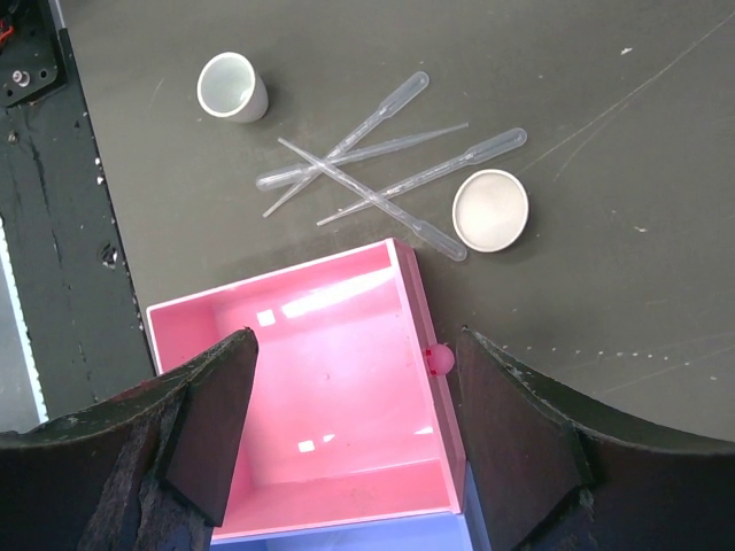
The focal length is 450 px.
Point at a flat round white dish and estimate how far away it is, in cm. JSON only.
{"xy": [492, 209], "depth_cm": 29.1}
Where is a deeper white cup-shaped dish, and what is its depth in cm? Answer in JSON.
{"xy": [234, 87], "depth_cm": 33.3}
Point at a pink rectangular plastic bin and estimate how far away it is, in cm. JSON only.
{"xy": [275, 281], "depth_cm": 28.6}
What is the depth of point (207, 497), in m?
0.10
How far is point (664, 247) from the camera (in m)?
0.28
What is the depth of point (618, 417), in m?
0.08
